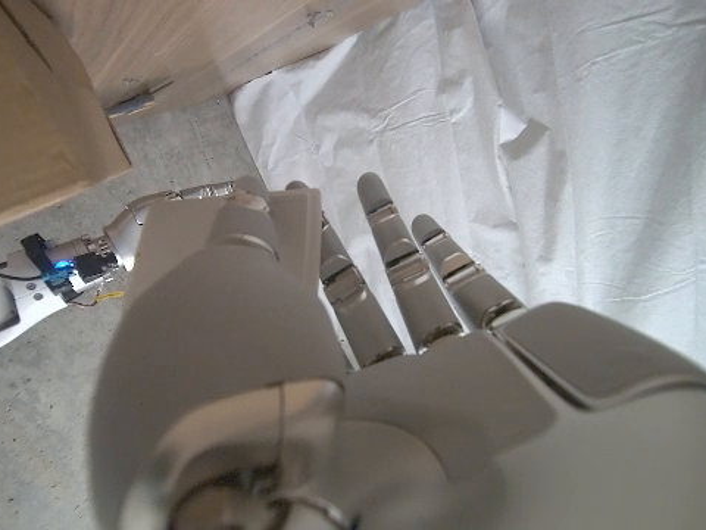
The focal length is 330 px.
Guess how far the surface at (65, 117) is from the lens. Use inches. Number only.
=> 4.8
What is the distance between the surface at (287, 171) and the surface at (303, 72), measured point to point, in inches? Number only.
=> 9.4
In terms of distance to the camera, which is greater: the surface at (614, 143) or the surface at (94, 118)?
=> surface at (614, 143)
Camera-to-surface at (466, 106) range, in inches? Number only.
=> 24.5
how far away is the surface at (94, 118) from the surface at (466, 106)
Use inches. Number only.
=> 24.0
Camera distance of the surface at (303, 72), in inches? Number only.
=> 30.7
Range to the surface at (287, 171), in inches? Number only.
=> 36.7
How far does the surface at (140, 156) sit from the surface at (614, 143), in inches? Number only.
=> 37.3
